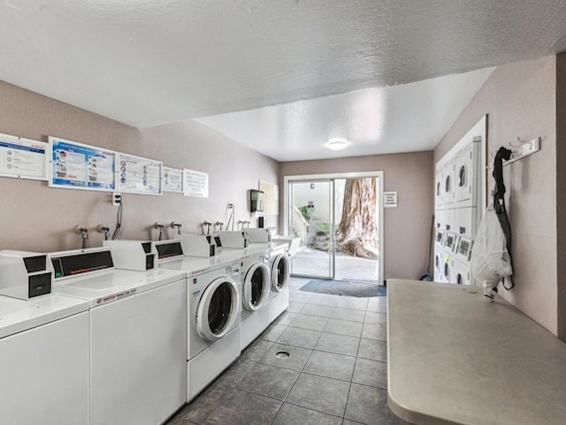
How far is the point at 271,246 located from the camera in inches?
132

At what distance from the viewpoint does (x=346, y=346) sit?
2.70 meters

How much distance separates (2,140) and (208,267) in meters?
1.48

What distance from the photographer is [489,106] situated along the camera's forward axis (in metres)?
2.11

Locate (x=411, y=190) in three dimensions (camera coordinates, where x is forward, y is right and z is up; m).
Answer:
(4.83, 2.26, 0.40)

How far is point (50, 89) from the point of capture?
1.67 m

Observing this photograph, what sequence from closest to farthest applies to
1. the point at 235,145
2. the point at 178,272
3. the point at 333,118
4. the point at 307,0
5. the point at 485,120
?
the point at 307,0, the point at 178,272, the point at 485,120, the point at 333,118, the point at 235,145

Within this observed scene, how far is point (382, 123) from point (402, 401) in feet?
10.0

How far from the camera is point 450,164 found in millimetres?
3067

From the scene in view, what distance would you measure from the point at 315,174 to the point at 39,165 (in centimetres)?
437

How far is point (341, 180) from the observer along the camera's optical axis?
18.2 feet

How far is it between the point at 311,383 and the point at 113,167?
7.89 feet

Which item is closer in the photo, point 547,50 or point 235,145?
point 547,50

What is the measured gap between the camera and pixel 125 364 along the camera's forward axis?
1.39 metres

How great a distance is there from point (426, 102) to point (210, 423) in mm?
3180

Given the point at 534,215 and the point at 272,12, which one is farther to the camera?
the point at 534,215

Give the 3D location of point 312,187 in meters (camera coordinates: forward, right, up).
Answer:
(5.50, 0.59, 0.52)

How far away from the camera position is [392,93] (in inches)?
94.5

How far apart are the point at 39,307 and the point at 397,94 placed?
9.38 feet

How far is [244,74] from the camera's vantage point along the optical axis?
157 cm

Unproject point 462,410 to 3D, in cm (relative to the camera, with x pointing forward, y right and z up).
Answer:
(70, 45, -50)

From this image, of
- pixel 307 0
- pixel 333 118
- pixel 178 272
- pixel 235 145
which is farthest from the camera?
pixel 235 145

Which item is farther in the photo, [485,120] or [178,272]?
[485,120]
